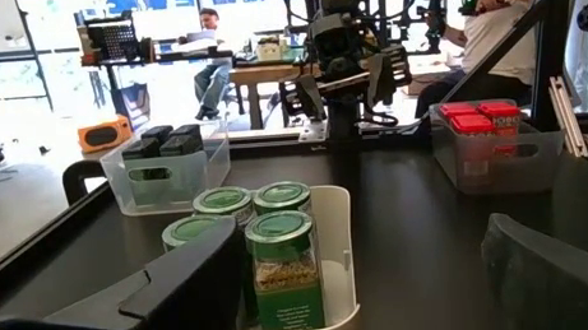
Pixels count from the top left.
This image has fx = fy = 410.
The distance from the camera to the spot at (278, 296) comes out to 0.265 m.
The distance from the camera to the spot at (100, 265) comes out to 0.416 m.
The distance from the camera to the spot at (472, 300) comes out to 0.305 m.
The distance from the camera to the spot at (165, 54) comes out to 2.824 m.
